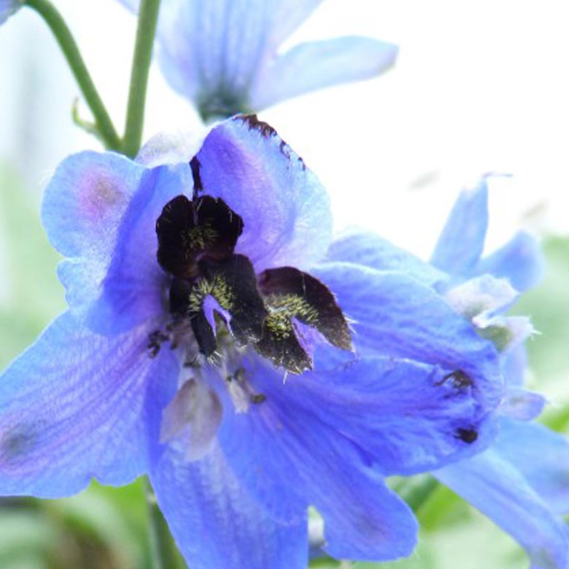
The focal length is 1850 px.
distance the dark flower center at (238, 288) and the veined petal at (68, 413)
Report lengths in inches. 0.7 inches
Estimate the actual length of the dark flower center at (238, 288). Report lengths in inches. 0.7 inches
